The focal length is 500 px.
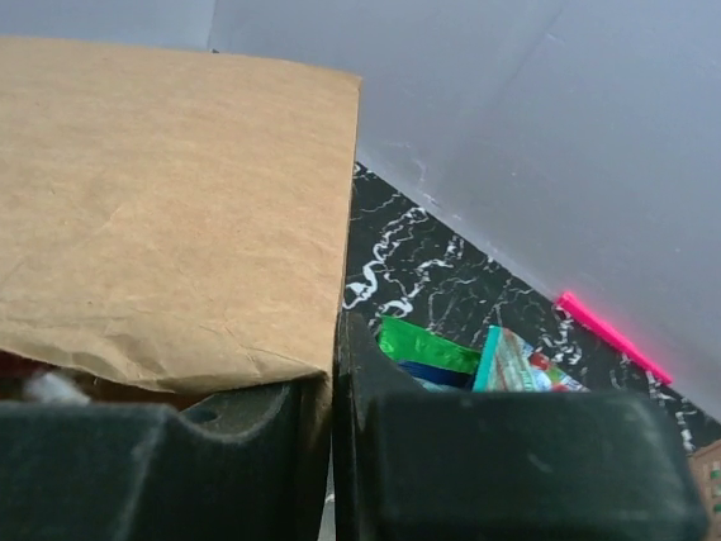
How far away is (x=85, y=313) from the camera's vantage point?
0.101 metres

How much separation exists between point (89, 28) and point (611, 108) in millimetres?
573

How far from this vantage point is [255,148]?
176 mm

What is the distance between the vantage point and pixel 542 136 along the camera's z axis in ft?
1.824

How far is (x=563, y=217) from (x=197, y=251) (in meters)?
0.538

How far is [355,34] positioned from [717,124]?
403 mm

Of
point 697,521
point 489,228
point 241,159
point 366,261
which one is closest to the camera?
point 697,521

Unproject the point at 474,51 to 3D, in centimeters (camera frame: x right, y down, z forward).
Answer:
(12.7, -24.5, 55.2)

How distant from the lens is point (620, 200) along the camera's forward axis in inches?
21.51

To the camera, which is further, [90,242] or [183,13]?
[183,13]

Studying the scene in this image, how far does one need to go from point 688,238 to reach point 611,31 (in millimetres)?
232

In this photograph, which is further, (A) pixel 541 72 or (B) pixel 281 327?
(A) pixel 541 72

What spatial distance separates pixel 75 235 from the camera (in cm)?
12.1

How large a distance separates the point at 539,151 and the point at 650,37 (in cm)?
14.8

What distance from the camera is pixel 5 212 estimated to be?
12.6 centimetres

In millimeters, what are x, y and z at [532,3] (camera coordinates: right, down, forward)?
(178, -276, 509)

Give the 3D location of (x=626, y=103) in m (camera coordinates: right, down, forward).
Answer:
(0.273, -0.172, 0.507)

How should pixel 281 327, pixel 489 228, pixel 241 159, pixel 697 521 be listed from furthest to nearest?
pixel 489 228 > pixel 241 159 > pixel 281 327 > pixel 697 521

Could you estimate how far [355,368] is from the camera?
0.312ft

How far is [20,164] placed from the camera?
0.146m

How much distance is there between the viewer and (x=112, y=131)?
170 millimetres

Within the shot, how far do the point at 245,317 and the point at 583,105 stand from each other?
20.82 inches

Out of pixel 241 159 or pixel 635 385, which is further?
pixel 635 385
